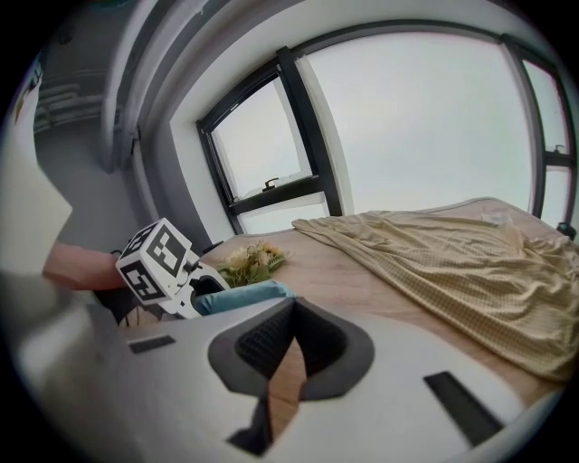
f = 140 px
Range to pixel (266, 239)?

24.3 in

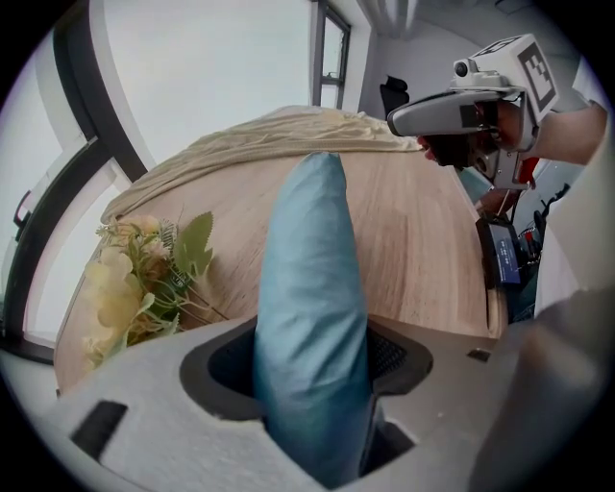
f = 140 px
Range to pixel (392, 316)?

4.6 in

